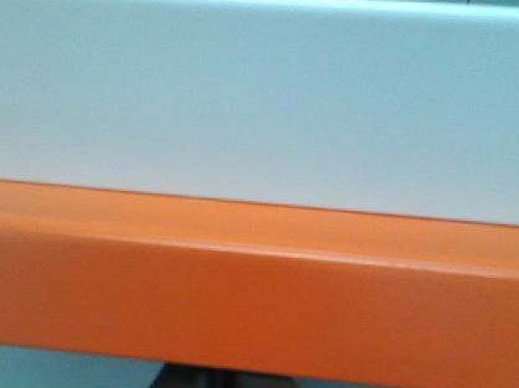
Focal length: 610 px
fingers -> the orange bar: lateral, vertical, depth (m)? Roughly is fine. right 0.03, up 0.03, back 0.02
